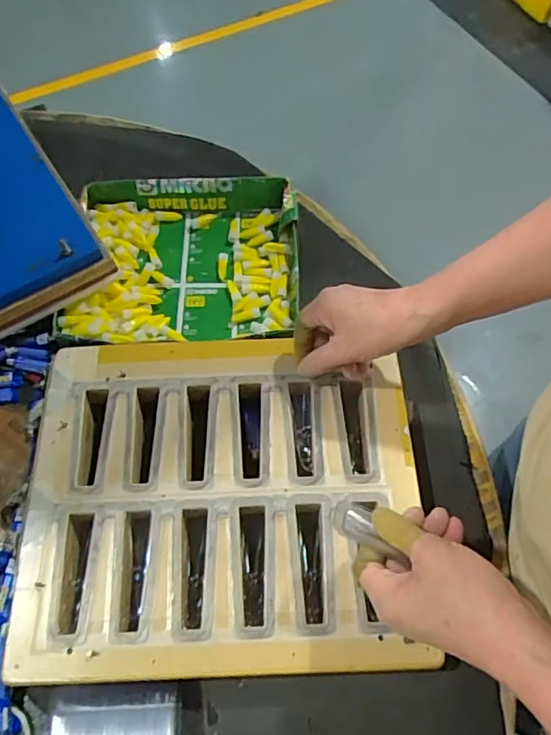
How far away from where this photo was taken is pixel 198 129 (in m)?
2.46

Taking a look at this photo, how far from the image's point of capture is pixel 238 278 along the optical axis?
24.43 inches

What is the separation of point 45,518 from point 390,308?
13.49 inches

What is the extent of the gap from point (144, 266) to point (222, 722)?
17.68 inches

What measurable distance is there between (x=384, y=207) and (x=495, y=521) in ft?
5.90

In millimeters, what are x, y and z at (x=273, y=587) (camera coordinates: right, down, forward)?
(-2, 178, 448)

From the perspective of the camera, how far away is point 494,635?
31.8 cm

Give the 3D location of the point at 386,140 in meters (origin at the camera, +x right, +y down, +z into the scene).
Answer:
(0.400, -0.822, 1.951)

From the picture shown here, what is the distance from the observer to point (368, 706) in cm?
43.9

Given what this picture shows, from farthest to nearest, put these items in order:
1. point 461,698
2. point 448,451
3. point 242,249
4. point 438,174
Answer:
point 438,174 > point 242,249 > point 448,451 > point 461,698

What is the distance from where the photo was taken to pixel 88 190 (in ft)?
2.13

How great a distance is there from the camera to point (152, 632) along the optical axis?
432 mm

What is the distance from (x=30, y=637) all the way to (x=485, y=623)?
33.5 cm

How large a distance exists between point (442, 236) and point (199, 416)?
184.4cm

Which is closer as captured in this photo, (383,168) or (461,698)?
(461,698)

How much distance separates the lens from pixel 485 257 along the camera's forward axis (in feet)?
1.34

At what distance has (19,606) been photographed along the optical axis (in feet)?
1.43

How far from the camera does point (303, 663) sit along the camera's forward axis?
0.42 meters

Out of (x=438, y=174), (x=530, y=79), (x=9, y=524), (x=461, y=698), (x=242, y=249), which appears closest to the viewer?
(x=461, y=698)

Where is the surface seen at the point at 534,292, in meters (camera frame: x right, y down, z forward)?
(0.197, -0.058, 0.415)

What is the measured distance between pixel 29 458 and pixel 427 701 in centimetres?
40.3

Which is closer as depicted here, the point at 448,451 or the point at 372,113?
the point at 448,451
